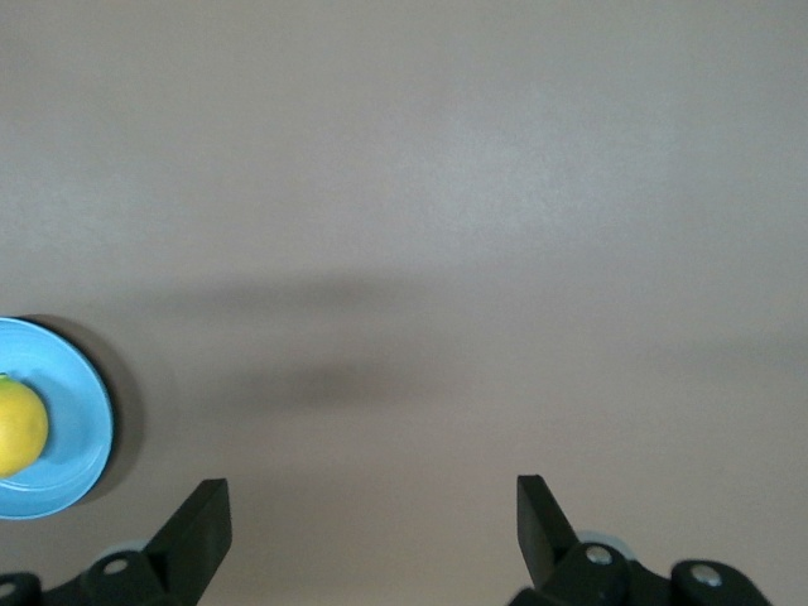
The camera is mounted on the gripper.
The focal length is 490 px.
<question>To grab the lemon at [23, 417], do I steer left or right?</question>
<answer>The answer is left.</answer>
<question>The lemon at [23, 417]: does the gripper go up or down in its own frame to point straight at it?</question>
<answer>You'd move down.</answer>
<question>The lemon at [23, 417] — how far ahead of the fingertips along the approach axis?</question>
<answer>10.4 in more.</answer>
